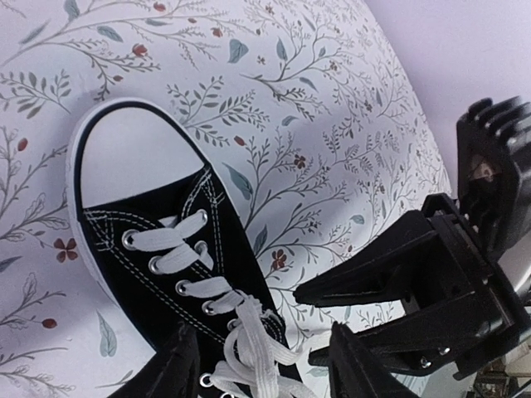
Which way must you shift to be aligned with the black canvas shoe near [159, 234]: left or right? Format: JSON
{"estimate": "left"}
how far do I still have to push forward to be even with the black canvas shoe near [159, 234]
Use inches. Format: JSON
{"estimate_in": 1.4}
End effector frame, image vertical: up or down toward the black canvas shoe near [159, 234]? Format: JSON
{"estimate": "up"}
